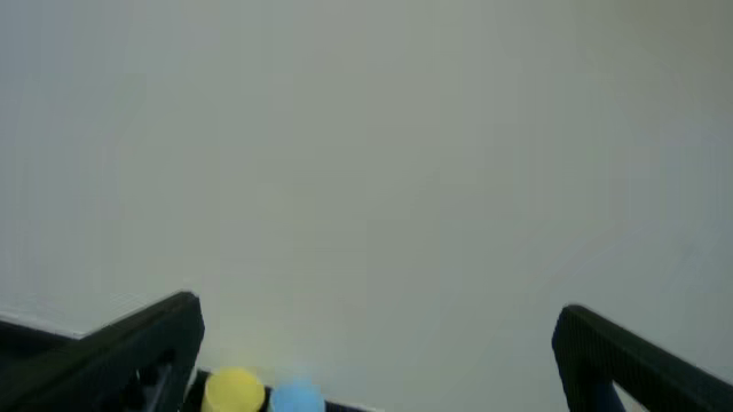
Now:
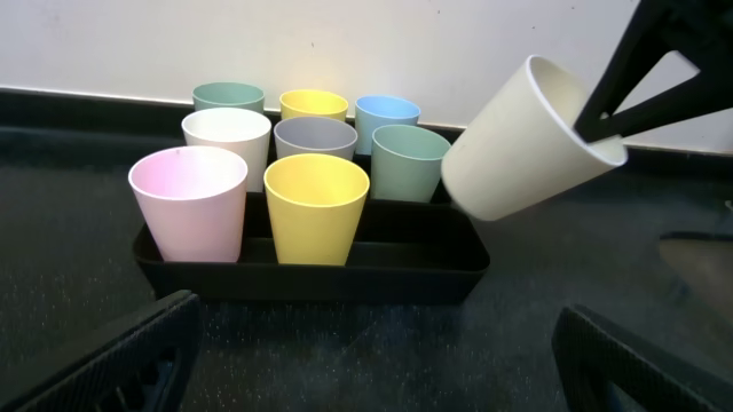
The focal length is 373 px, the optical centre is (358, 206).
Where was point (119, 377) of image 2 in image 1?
on the gripper
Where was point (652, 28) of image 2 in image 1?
out of view
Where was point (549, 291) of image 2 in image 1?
out of view
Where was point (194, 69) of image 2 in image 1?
hidden
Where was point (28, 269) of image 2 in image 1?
out of view
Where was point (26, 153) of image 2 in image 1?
out of view
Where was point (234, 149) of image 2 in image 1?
out of view
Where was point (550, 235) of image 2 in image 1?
out of view
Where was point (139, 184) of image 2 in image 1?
out of view
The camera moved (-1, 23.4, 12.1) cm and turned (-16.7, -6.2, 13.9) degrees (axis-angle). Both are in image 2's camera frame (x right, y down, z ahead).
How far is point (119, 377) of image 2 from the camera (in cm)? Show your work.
In image 1: it moves with the camera, so can't triangulate
Depth by eye ≈ 7.5 cm
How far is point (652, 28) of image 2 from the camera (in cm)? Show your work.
In image 1: out of view, so can't triangulate
Depth by eye ≈ 18.1 cm
